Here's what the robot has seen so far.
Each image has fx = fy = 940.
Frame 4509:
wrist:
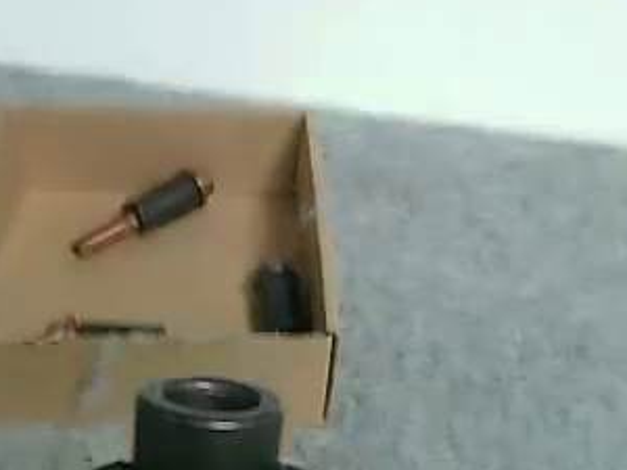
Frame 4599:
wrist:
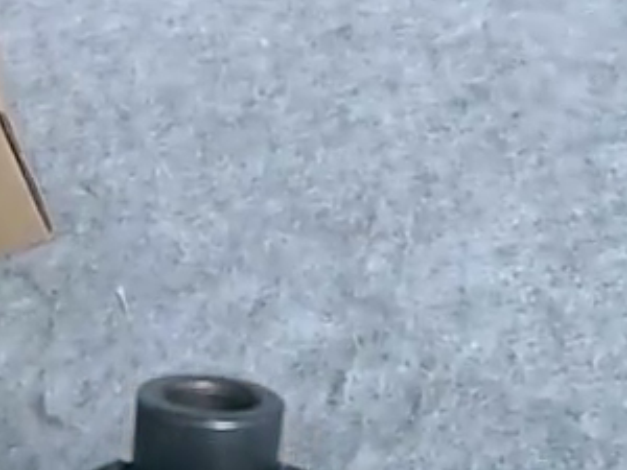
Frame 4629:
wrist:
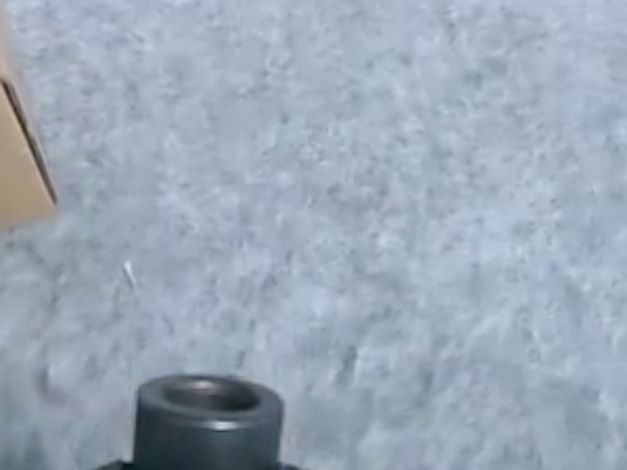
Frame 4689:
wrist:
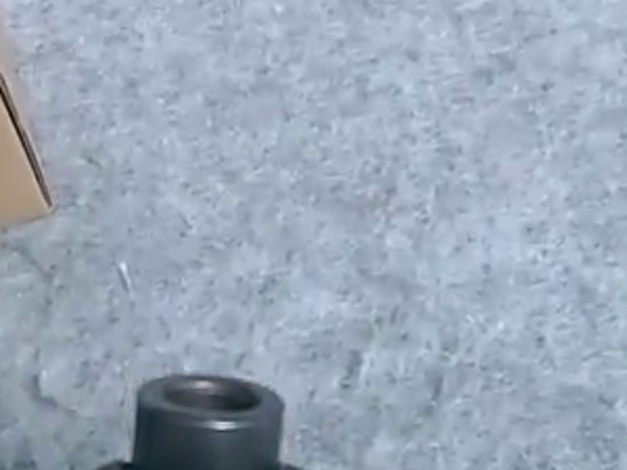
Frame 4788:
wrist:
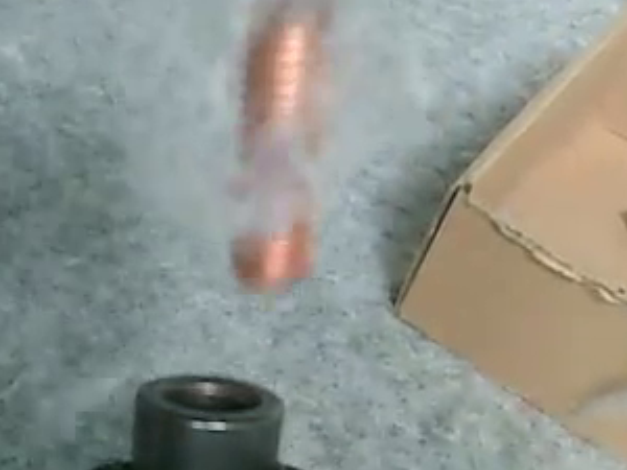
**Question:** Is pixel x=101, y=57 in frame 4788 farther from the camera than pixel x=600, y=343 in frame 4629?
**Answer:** Yes

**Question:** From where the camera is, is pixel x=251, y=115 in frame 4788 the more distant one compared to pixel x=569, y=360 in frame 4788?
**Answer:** No

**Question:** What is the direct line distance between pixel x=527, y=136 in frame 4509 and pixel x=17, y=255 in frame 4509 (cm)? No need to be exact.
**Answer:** 28

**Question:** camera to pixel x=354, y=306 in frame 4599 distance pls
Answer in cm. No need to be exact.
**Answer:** 25

